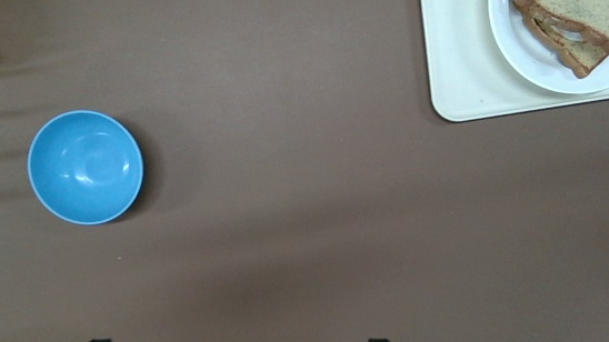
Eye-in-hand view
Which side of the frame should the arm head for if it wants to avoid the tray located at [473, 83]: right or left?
left
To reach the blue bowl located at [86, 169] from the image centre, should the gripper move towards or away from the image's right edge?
away from
